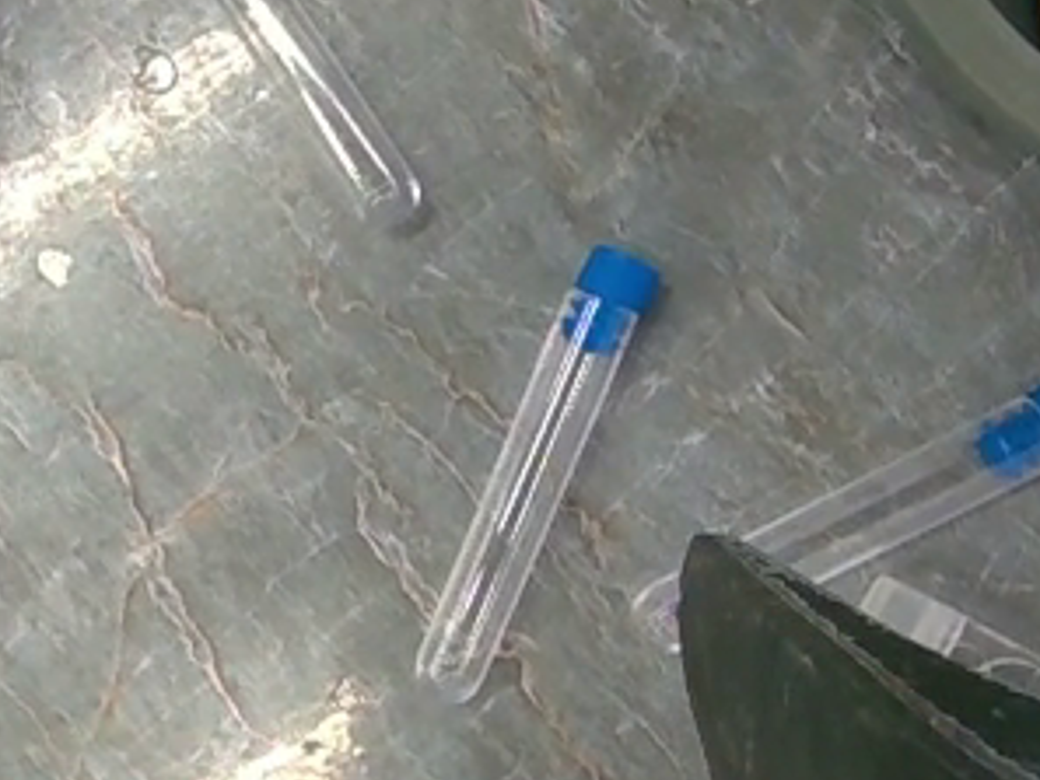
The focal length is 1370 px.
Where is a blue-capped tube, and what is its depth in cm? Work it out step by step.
Pixel: (579, 358)
Endpoints: (437, 682), (630, 252)
Apparent size = √((630 - 437)² + (682 - 252)²) = 471 px
Actual size ≈ 8.2 cm
Distance = focal length · actual size / apparent size = 1370 · 8.2 / 471 = 23.9 cm
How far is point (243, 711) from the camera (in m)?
0.25
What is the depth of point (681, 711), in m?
0.24
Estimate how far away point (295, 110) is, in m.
0.25
